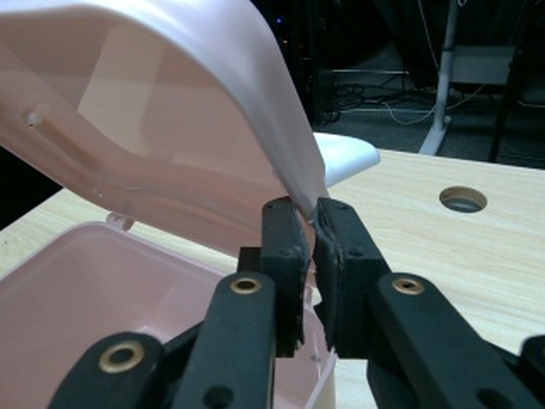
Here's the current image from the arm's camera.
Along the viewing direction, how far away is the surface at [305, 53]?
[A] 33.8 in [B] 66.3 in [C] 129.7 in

B

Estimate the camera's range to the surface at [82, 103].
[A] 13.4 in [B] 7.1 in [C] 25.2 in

B

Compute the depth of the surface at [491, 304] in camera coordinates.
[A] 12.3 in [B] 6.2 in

A

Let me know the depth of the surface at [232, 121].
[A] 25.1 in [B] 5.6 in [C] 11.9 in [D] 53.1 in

B

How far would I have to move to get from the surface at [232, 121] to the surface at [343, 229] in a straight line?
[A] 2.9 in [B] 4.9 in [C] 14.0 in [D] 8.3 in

A

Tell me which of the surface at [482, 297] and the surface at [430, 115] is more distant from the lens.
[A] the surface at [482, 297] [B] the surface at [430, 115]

B

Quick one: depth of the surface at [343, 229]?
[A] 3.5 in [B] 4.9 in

A

